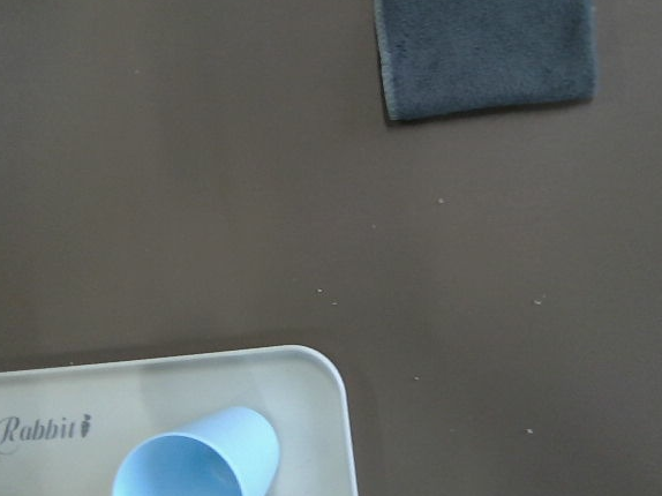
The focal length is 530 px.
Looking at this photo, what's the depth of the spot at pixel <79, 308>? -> Roughly 39.0 centimetres from the viewpoint.
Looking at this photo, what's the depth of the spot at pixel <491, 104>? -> Roughly 31.5 centimetres from the viewpoint.
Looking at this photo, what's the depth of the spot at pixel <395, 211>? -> Roughly 33.7 centimetres from the viewpoint.
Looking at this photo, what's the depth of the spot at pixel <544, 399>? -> Roughly 31.7 centimetres from the viewpoint.
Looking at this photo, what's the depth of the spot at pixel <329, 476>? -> Roughly 34.7 centimetres from the viewpoint.
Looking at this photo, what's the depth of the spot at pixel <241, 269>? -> Roughly 36.1 centimetres from the viewpoint.
